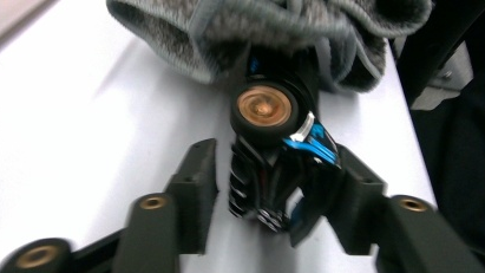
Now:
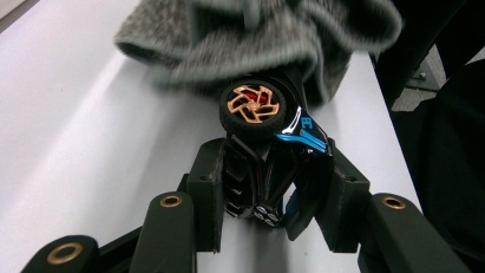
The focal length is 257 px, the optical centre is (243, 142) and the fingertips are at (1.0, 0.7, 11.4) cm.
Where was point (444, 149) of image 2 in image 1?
[464, 149]
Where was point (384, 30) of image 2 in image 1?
[411, 15]
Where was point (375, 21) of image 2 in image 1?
[402, 6]
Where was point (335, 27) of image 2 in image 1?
[364, 16]
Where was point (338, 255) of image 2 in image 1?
[352, 258]
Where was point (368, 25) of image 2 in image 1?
[393, 12]
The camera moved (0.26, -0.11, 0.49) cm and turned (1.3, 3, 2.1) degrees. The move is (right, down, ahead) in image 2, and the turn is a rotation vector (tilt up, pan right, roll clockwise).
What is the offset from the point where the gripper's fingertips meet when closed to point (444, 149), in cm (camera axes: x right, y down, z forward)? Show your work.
In image 1: (464, 149)
Lens distortion: small
Corrected for the turn = (464, 149) rotated by (-1.3, -3, -2.1) degrees = (442, 147)
Disparity in x = 442 − 444 = -2 px, too small to triangulate
Estimated depth ≈ 25.2 cm
Right of the camera ≈ 20.0 cm
Down from the camera ≈ 0.7 cm
From the fingertips = (right, down, depth) − fingertips = (20.0, 0.7, 25.2) − (1.0, 0.7, 11.4) = (19.0, 0.0, 13.8) cm
Between the fingers? no
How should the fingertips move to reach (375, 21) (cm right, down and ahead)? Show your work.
In image 1: (402, 6)
Lens distortion: small
Corrected for the turn = (402, 6) rotated by (-1.3, -3, -2.1) degrees = (378, 12)
Disparity in y = 12 − 21 = -9 px, too small to triangulate
Estimated depth ≈ 13.0 cm
Right of the camera = (x − centre x) × depth ÷ focal length = (375 − 243) × 13.0 ÷ 257 = 6.7 cm
Down from the camera = (y − centre y) × depth ÷ focal length = (21 − 142) × 13.0 ÷ 257 = -6.1 cm
From the fingertips = (right, down, depth) − fingertips = (6.7, -6.1, 13.0) − (1.0, 0.7, 11.4) = (5.7, -6.8, 1.6) cm
Between the fingers? no
